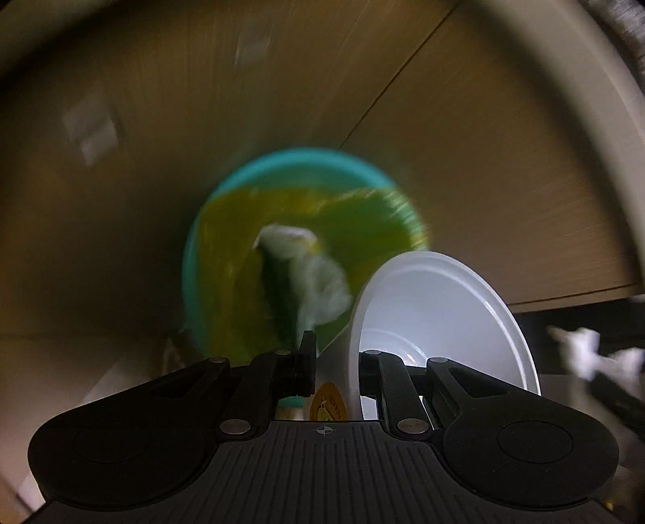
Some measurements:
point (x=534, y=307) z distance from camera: 37.8 centimetres
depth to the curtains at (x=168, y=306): Not in view
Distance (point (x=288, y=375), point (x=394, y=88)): 32.4 centimetres
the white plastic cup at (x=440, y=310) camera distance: 17.5 centimetres
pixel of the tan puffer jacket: No tan puffer jacket in this image
